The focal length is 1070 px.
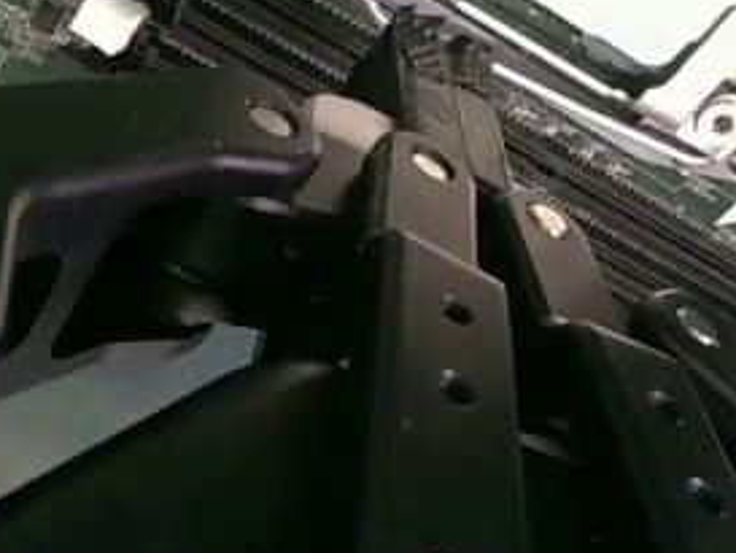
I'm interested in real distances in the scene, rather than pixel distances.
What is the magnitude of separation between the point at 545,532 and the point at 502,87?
0.105 m

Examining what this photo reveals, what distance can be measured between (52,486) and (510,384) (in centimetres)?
3.7

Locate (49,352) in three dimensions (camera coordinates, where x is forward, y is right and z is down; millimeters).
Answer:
(96, -28, 7)

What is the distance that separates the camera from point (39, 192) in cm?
8.4

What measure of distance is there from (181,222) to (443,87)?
0.053 m

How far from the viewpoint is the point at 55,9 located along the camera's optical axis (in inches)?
6.68

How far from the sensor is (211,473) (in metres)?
0.075

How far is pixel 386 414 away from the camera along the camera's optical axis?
7.8 cm

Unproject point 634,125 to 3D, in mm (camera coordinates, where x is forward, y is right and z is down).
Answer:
(180, 45, -26)

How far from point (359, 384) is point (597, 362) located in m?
0.026

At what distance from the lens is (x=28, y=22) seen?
17.1 centimetres

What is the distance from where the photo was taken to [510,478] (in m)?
0.078

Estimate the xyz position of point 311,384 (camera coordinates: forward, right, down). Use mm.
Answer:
(87, -5, 8)

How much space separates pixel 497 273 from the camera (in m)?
0.119

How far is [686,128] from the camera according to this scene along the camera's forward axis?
17.8 centimetres

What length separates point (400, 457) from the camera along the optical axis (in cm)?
7.4
